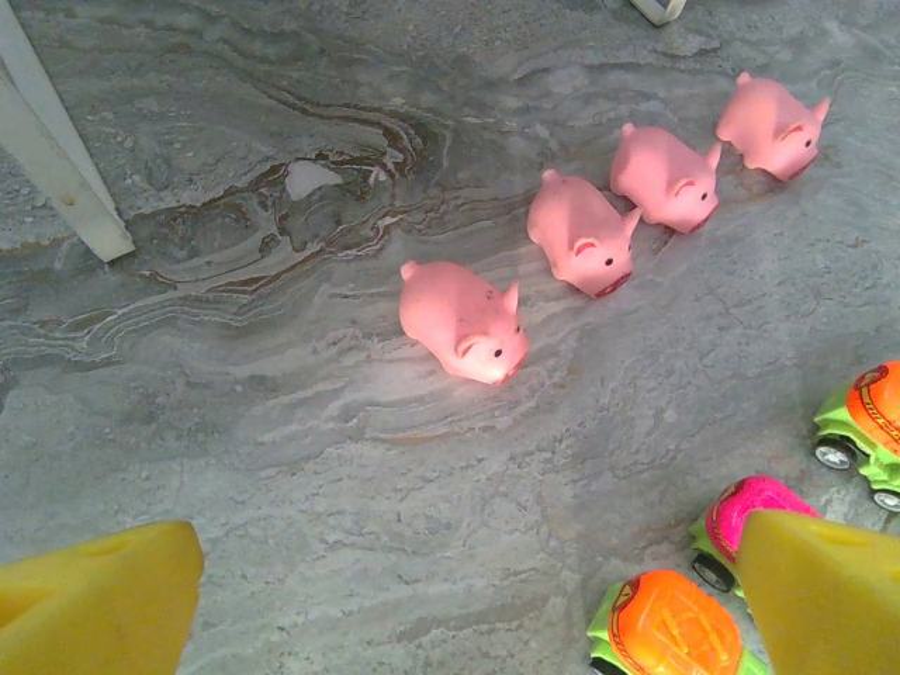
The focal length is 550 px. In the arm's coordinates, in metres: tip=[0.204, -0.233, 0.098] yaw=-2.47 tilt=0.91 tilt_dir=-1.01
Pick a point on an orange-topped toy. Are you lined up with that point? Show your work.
Orange-topped toy: pixel (657, 625)
Spot straight below the gripper: (425, 574)
Offset right in the picture ≈ 0.055 m
Offset up in the picture ≈ -0.013 m
Picture right, in the arm's axes = (cos(yaw), sin(yaw)) = (cos(-2.47), sin(-2.47)) = (-0.783, -0.622)
Picture up, in the arm's axes = (-sin(yaw), cos(yaw)) = (0.622, -0.783)
Move = offset right × picture right + offset up × picture up = 0.055 × (-0.783, -0.622) + (-0.013) × (0.622, -0.783) = (-0.051, -0.024) m
Target = tip + move = (0.204, -0.233) + (-0.051, -0.024) = (0.153, -0.257) m
Distance to move = √((-0.051)² + (-0.024)²) = 0.056 m
Lined up (within 0.02 m)? 0.056 ≥ 0.02, so no
